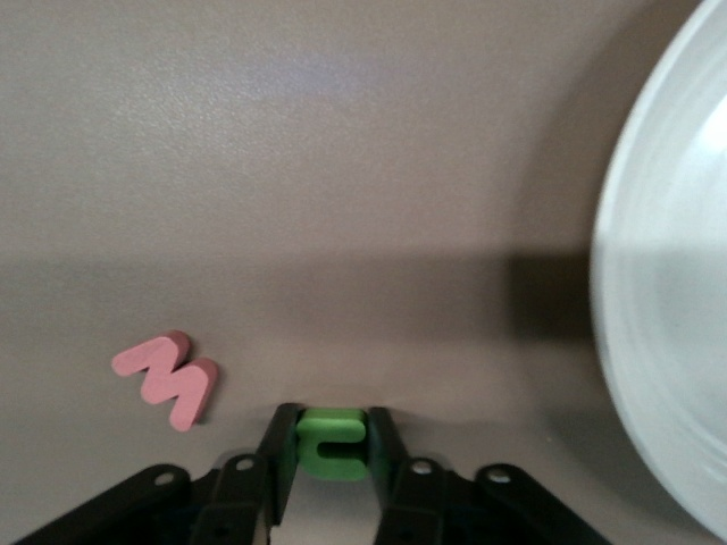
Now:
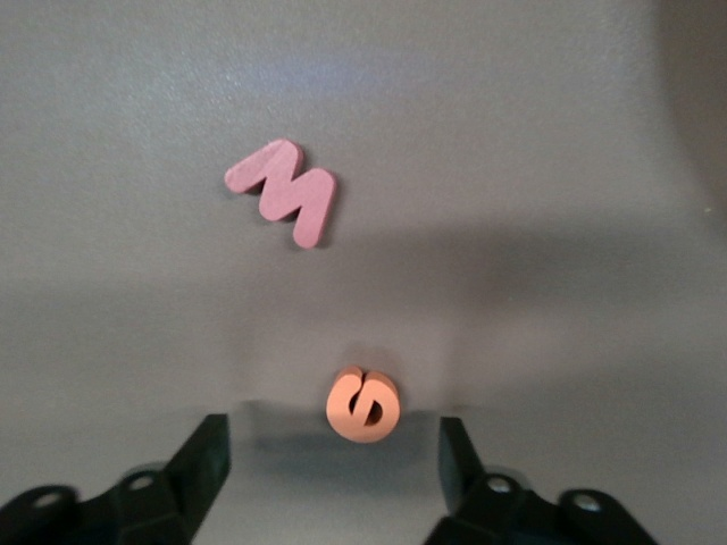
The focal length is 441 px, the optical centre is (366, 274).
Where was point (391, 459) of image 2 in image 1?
out of view
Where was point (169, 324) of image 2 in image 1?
[55, 472]
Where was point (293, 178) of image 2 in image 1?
[173, 371]
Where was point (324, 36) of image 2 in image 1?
[215, 246]
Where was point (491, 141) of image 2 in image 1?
[359, 355]
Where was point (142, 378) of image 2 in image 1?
[22, 518]
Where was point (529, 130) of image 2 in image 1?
[394, 350]
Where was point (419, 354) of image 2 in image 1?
[283, 529]
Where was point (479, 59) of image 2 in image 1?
[353, 285]
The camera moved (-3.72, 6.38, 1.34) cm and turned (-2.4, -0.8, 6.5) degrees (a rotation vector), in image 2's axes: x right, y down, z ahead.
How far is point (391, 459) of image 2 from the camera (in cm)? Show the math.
Same point in image 1: out of view, so can't triangulate
Depth ≈ 16.5 cm
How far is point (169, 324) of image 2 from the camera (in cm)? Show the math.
Same point in image 1: (55, 472)
Lens distortion: small
Without the rotation = (55, 472) rotated by (2.4, 0.8, -6.5) degrees = (93, 481)
Shift in y = 481 - 324 = 157 px
Pixels from centre = 481 - 274 = 207 px
Depth = (focal length * move down - pixels from centre * move ahead) / shift = (441 * 6.38 - 207 * 1.34) / 157 = (2813.58 - 277.38) / 157 = 2536.2 / 157 = 16.2 cm
